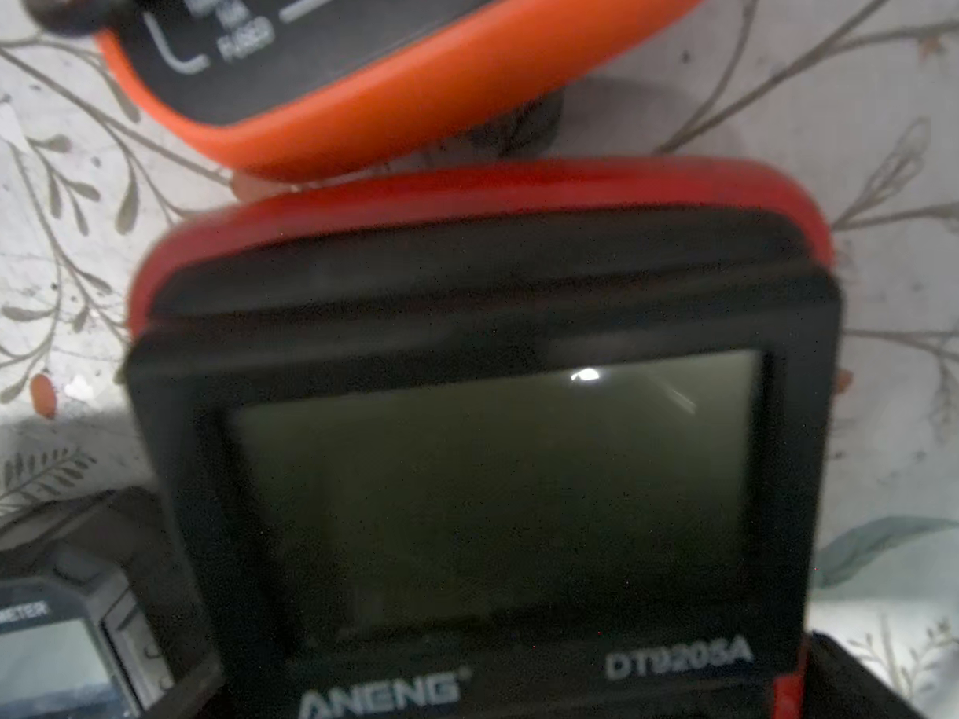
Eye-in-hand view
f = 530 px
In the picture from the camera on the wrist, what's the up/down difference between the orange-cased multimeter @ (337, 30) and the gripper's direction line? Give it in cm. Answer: 9.2 up
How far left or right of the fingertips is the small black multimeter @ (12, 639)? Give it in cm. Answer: 10.1 left
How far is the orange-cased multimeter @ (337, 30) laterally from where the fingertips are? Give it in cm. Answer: 2.1 left
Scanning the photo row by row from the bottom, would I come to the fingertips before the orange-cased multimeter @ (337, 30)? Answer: yes
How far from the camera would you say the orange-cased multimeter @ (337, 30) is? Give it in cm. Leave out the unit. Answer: 5.4
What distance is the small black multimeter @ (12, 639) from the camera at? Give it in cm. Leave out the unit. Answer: 10.1
